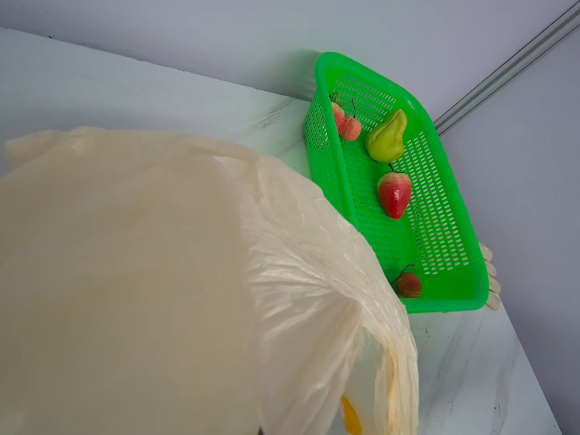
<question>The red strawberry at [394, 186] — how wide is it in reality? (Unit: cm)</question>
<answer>6 centimeters</answer>
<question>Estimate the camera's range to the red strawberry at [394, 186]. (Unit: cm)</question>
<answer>48 centimeters</answer>
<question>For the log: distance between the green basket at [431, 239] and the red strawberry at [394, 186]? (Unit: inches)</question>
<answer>4 inches</answer>
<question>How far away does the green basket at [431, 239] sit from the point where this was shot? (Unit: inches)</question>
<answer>20 inches</answer>
